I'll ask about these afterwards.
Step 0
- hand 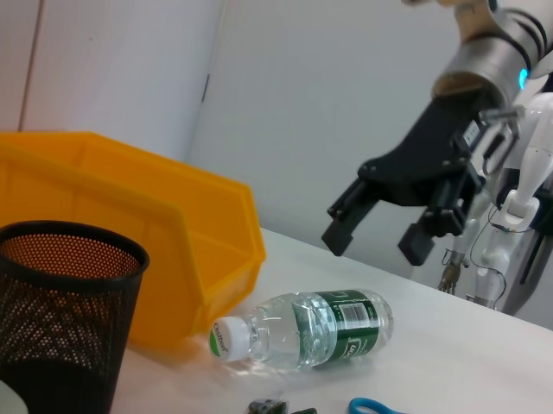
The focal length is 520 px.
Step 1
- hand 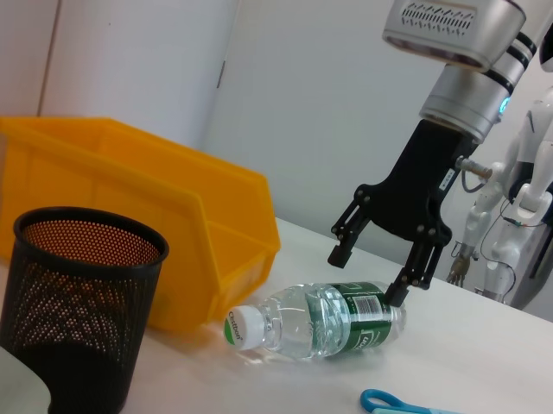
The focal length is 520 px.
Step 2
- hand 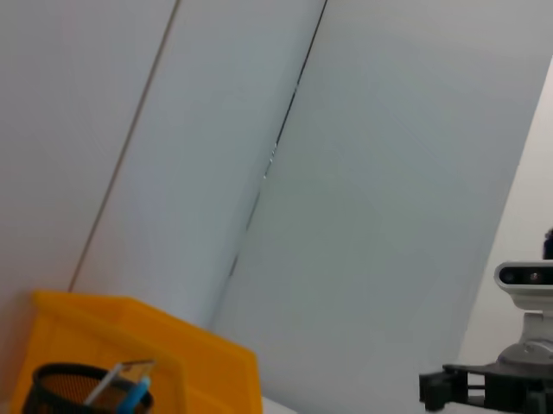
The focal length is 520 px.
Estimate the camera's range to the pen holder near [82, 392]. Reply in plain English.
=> I'd say 39.4 cm.
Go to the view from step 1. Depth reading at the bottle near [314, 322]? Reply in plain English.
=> It's about 41.7 cm away.
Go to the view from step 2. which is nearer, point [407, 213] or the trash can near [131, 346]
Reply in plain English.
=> The closer one is the trash can near [131, 346].
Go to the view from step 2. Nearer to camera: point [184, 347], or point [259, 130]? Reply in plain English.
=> I'd say point [184, 347].
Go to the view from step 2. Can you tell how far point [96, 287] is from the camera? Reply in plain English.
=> Close to 62.1 cm.
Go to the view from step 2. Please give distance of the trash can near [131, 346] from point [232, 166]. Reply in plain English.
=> About 43.0 cm.
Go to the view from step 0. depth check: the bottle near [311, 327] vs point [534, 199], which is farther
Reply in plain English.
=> Looks like point [534, 199].
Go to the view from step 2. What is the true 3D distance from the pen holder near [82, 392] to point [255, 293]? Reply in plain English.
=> Estimated: 57.2 cm.
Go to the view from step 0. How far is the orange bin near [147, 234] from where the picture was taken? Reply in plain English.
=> It's about 37.6 cm away.
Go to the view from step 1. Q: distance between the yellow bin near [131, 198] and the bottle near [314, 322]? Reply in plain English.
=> Approximately 17.1 cm.
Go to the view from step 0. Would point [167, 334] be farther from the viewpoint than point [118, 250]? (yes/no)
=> Yes
